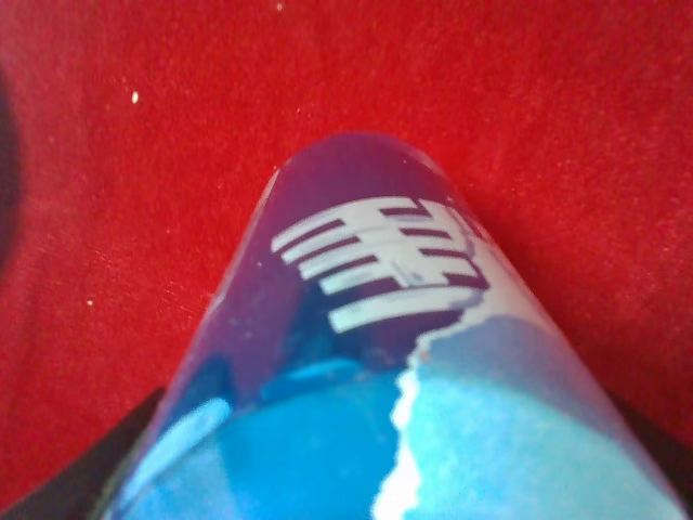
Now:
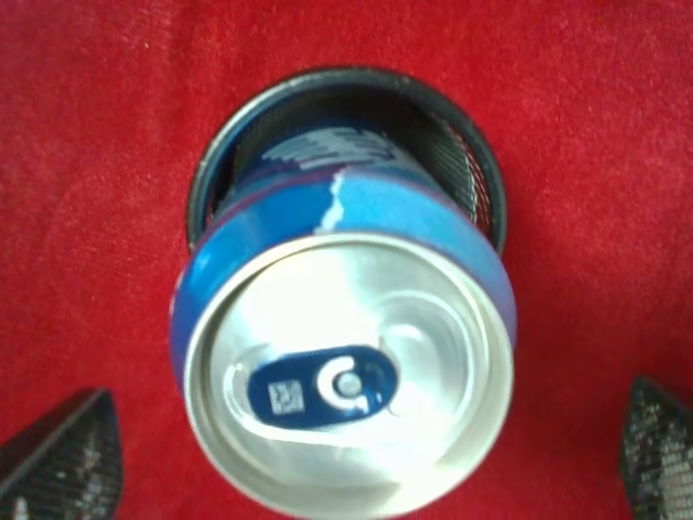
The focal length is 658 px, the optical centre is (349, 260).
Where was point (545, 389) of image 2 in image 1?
out of view
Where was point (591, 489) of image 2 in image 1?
out of view
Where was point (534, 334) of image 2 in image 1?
out of view
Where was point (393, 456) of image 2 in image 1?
out of view
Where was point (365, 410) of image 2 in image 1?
out of view
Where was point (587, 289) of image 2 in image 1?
out of view
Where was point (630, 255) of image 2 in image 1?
out of view
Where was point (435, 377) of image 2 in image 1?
out of view
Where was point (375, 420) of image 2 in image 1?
out of view
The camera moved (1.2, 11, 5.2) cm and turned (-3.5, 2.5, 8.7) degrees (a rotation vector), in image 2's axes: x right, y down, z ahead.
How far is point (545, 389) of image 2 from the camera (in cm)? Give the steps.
Match in image 1: out of view, so can't triangulate
Depth by eye ≈ 31.8 cm
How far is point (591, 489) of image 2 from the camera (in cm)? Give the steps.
Match in image 1: out of view, so can't triangulate
Depth by eye ≈ 33.8 cm
